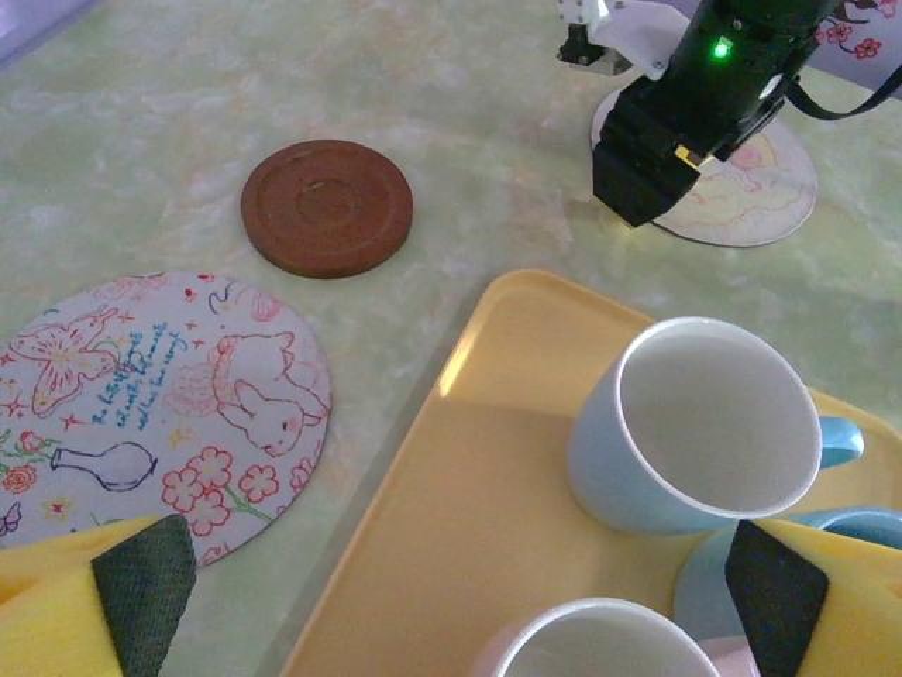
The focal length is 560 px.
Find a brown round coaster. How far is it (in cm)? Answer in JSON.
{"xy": [327, 205], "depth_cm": 36.2}
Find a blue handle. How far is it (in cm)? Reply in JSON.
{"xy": [843, 440], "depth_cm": 22.7}
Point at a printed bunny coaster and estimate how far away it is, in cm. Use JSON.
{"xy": [164, 394], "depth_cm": 29.8}
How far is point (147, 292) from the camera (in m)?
0.325
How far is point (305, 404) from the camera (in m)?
0.302
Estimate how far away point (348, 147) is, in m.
0.383
